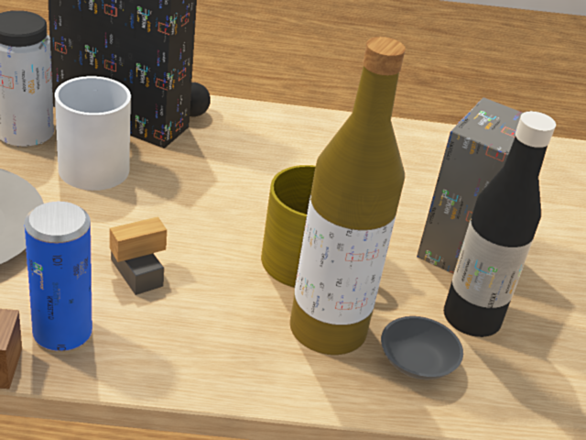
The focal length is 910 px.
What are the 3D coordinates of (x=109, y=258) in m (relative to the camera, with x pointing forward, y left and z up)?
(0.922, 0.185, -0.038)

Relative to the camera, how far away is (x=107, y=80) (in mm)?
1006

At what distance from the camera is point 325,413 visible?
797 millimetres

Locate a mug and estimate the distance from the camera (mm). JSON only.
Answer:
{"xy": [92, 135], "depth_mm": 963}

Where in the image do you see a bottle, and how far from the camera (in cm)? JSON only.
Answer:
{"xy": [500, 234], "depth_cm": 82.1}

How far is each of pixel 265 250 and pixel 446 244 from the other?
0.624 feet

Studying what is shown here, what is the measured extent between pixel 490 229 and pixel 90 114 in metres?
0.42

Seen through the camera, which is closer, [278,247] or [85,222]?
[85,222]

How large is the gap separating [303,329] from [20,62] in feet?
1.40

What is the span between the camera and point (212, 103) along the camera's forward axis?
118.2 cm

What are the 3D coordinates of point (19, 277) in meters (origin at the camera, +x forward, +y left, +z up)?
(0.885, 0.265, -0.055)

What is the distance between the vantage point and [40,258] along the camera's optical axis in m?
0.75

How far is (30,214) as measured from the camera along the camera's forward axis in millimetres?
751

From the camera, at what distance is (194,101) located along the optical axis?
112.2 centimetres

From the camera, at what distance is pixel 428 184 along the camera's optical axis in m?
1.10

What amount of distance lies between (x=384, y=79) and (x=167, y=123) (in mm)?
425

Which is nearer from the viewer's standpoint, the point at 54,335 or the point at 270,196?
the point at 54,335

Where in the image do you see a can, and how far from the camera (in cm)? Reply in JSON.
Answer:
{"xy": [59, 275], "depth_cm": 75.7}

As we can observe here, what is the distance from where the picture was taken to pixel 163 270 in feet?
2.90

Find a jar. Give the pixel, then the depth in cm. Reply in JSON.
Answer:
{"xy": [25, 80], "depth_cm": 99.5}

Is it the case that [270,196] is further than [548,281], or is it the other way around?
[548,281]
